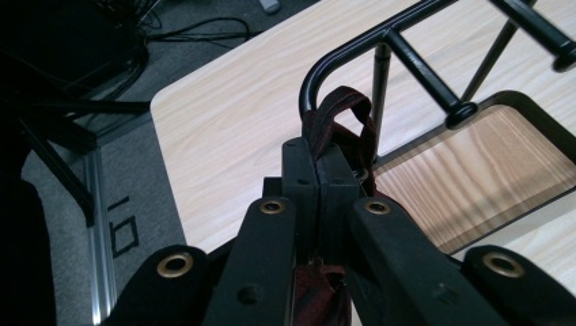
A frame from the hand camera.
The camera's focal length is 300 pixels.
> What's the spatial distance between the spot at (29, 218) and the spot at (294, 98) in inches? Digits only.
50.3
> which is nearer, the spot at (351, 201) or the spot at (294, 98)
spot at (351, 201)
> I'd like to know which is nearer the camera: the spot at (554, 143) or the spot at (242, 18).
spot at (554, 143)
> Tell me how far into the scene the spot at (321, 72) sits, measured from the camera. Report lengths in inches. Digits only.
4.3
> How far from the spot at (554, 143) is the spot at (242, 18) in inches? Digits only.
51.0
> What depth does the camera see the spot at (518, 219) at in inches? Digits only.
9.7
